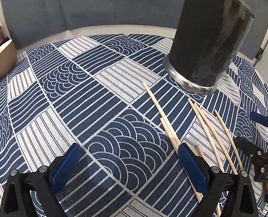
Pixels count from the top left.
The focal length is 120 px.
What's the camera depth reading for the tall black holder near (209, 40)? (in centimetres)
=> ~11.2 centimetres
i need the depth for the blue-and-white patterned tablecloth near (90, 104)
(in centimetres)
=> ~14.4 centimetres
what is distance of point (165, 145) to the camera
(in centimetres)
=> ~12.6 centimetres
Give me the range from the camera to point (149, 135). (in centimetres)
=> ~13.0 centimetres
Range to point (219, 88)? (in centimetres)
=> ~19.3 centimetres
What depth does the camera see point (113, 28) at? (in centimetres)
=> ~29.6 centimetres
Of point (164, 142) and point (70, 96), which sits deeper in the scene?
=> point (70, 96)
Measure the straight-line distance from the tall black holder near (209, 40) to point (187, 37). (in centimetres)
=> ~3.4 centimetres
